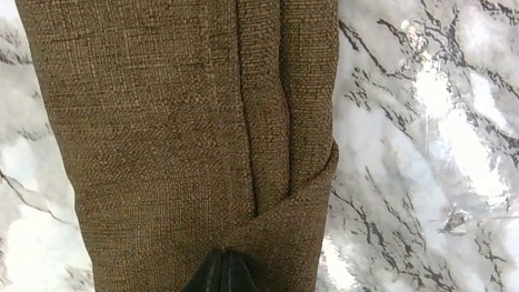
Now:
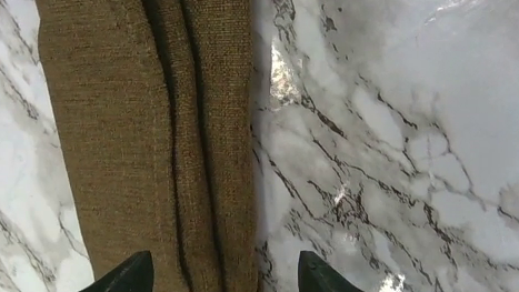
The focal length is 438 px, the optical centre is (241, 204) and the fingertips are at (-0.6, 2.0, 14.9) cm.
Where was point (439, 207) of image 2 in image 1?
out of view
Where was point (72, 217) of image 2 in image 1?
[17, 155]
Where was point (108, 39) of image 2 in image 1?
out of view
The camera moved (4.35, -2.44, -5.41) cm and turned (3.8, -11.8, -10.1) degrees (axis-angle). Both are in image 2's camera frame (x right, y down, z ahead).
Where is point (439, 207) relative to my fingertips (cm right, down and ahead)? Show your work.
Same point in image 1: out of view, so can't triangulate
Depth by eye ≈ 14.7 cm
Right of the camera = (x − centre x) × depth / focal length = (439 − 241) × 14.7 / 438 = 6.6 cm
Down from the camera = (y − centre y) × depth / focal length = (207 − 204) × 14.7 / 438 = 0.1 cm
From the fingertips = (right, down, depth) − fingertips = (6.6, 0.1, 14.7) − (-0.6, 2.0, 14.9) = (7.2, -1.9, -0.2) cm
Between the fingers? no
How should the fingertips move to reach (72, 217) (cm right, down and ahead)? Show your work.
Same point in image 1: (17, 155)
Lens distortion: small
Without the rotation = (17, 155) rotated by (-3.8, 11.8, 10.1) degrees = (130, 159)
Parallax in x = 130 − 72 = 58 px
Pixels from centre = 130 − 241 = -111 px
Depth = (focal length × move right − pixels from centre × move ahead) / parallax = (438 × 4.35 − (-111) × (-5.41)) / 58 = (1905.3 − 600.51) / 58 = 1304.79 / 58 = 22.5 cm
Right of the camera = (x − centre x) × depth / focal length = (72 − 241) × 22.5 / 438 = -8.7 cm
Down from the camera = (y − centre y) × depth / focal length = (217 − 204) × 22.5 / 438 = 0.7 cm
From the fingertips = (right, down, depth) − fingertips = (-8.7, 0.7, 22.5) − (-0.6, 2.0, 14.9) = (-8.1, -1.3, 7.6) cm
Between the fingers? no
